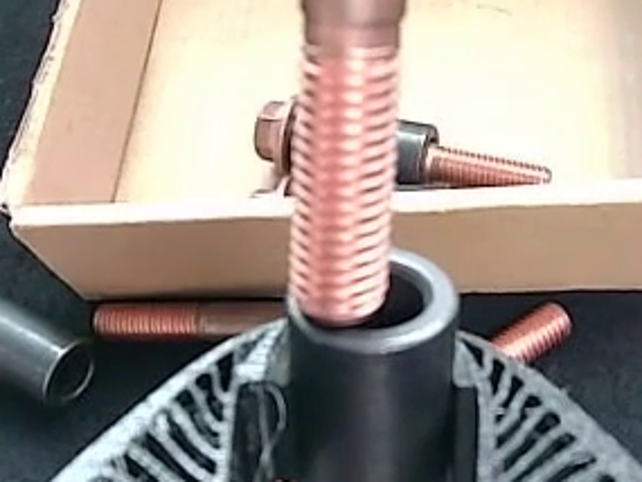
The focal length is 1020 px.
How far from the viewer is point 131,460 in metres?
0.105

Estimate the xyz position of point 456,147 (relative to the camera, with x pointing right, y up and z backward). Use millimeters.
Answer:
(37, 25, -274)

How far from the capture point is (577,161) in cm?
26.3

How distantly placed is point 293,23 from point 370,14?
0.711 ft

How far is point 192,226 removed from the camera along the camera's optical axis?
0.226 meters

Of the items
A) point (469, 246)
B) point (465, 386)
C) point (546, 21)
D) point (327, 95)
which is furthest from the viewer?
point (546, 21)

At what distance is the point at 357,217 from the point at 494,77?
188 millimetres

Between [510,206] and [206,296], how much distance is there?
8.3 centimetres

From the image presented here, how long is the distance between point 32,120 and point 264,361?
0.481 feet

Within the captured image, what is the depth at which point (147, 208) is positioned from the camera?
0.226m

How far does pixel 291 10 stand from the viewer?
0.311 m

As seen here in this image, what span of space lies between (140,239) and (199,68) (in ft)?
0.283

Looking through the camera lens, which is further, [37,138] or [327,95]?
[37,138]

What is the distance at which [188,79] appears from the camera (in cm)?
30.1

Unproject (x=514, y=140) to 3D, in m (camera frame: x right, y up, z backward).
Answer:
(0.052, 0.027, -0.271)

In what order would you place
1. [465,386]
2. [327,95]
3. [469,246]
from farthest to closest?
[469,246] → [465,386] → [327,95]

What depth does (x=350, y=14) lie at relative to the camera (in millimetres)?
97

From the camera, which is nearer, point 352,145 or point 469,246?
point 352,145

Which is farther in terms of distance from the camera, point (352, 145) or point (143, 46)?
point (143, 46)

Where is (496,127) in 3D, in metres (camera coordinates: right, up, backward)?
(0.048, 0.031, -0.274)

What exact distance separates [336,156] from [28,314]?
0.170 metres

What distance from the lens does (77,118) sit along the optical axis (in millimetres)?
264

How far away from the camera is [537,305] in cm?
24.7
